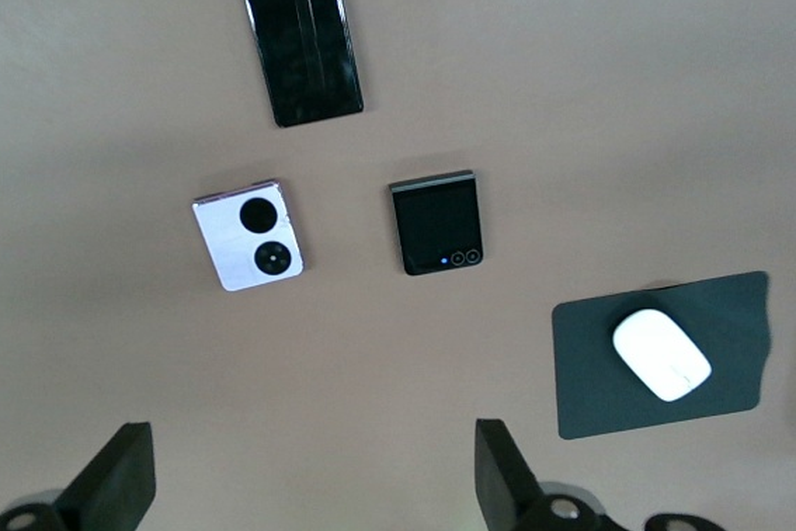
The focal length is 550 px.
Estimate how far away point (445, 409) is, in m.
0.546
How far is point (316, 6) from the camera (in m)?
0.409
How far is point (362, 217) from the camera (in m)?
0.475
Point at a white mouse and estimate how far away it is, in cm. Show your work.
Position in the image: (653, 346)
Endpoints: (635, 374), (685, 332)
Span in the image = √((685 - 635)² + (374 - 332)²) = 65 px
Physical span ≈ 5.9 cm
Distance = focal length × physical span / span in the image = 550 × 5.9 / 65 = 49.9 cm
